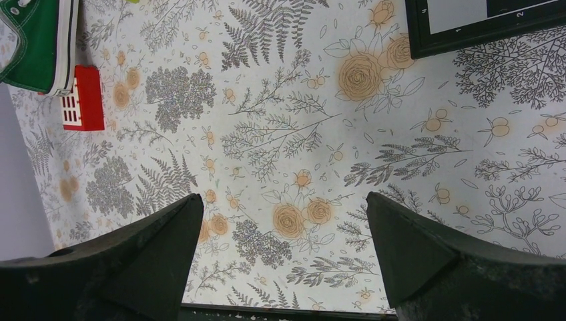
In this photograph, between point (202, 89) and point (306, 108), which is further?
point (202, 89)

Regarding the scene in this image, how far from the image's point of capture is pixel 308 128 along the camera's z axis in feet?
0.984

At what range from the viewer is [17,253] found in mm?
660

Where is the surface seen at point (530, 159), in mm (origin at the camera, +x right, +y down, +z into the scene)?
(186, -3, 217)

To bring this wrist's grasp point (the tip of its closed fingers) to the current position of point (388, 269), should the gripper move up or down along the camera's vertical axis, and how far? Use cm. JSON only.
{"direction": "down", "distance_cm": 2.7}

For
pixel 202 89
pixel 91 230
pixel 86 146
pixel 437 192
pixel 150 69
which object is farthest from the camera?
pixel 91 230

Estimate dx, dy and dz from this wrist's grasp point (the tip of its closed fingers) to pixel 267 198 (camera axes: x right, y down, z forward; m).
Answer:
(-0.021, 0.023, 0.189)

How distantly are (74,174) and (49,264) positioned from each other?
603 mm

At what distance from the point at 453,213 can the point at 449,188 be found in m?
0.022

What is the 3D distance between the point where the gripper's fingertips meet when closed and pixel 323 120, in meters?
0.159

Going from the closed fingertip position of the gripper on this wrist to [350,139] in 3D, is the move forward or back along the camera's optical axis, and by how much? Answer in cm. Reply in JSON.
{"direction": "forward", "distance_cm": 13.1}

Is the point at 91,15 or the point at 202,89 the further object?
the point at 91,15

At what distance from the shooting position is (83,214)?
553 mm

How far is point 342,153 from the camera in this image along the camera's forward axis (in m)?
0.287

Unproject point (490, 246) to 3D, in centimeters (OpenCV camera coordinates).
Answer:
(5.7, 2.3, 8.0)

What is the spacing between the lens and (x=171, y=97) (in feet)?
1.271

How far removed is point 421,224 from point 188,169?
1.135 feet

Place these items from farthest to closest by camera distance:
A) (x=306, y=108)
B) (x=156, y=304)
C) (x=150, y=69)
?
1. (x=150, y=69)
2. (x=306, y=108)
3. (x=156, y=304)

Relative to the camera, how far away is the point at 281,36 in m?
0.298

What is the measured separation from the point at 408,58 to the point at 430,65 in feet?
0.060

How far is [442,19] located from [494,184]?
0.442 feet

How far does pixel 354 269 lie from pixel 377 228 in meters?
0.186

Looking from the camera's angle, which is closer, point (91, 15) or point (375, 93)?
point (375, 93)

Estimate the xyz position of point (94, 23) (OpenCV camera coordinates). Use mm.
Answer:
(-298, -217, 444)

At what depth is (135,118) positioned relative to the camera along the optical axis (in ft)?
1.419

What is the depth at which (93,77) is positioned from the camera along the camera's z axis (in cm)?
45.1

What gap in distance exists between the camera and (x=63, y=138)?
21.46 inches
